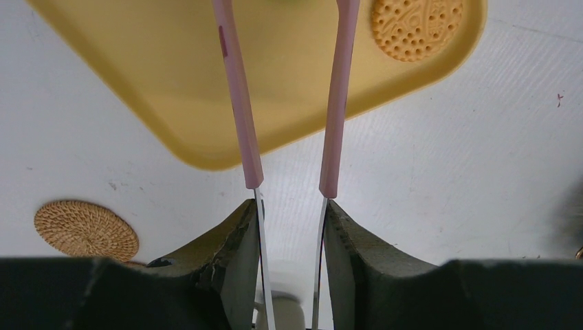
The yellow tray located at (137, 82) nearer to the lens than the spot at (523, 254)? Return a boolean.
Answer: true
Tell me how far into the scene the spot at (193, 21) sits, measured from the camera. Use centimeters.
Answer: 18 cm
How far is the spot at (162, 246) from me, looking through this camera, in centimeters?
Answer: 32 cm
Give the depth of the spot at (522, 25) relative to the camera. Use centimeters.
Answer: 18 cm
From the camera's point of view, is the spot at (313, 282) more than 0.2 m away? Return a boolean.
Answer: true
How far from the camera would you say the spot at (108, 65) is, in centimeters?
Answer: 19 cm
